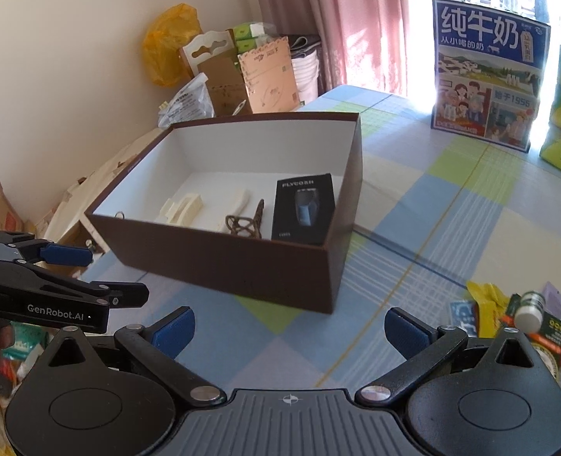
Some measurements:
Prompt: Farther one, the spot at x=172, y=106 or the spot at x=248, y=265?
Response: It would be the spot at x=172, y=106.

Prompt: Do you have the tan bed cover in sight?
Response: No

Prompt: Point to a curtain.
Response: x=352, y=29

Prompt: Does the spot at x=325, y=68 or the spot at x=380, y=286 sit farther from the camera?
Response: That's the spot at x=325, y=68.

